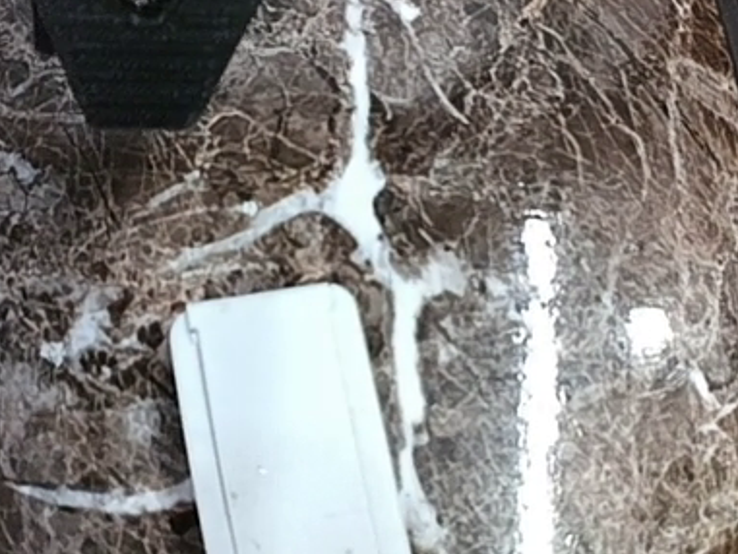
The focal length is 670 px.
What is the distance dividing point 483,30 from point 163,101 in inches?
4.55

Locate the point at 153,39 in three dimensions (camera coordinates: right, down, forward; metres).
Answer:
(-0.025, -0.028, 0.073)

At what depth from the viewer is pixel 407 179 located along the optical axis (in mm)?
153

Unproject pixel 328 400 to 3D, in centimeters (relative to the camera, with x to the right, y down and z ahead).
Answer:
(-0.7, 2.2, 11.7)

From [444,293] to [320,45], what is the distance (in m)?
0.071

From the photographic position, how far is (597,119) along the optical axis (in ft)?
0.536

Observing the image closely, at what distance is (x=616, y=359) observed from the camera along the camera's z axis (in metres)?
0.145

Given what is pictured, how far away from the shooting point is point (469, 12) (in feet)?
0.559

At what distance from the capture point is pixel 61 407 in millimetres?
131

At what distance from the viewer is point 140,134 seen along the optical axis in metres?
0.151

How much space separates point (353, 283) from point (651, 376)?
73 mm

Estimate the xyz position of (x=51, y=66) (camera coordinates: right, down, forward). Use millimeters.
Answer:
(-83, -55, 155)

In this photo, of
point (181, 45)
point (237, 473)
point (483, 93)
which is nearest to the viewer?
point (181, 45)

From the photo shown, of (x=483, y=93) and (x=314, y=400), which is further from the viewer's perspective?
(x=483, y=93)

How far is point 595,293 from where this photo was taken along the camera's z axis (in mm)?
149

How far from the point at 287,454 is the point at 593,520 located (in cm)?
7.0

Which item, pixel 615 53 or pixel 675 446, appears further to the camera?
pixel 615 53

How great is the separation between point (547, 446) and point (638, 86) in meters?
0.100

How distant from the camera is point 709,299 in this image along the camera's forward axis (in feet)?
0.496

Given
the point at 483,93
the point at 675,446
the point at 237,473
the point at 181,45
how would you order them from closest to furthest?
the point at 181,45
the point at 237,473
the point at 675,446
the point at 483,93

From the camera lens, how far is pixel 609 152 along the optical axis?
0.161m

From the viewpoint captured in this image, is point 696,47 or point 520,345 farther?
point 696,47

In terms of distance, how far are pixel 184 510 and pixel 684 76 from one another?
0.172 m
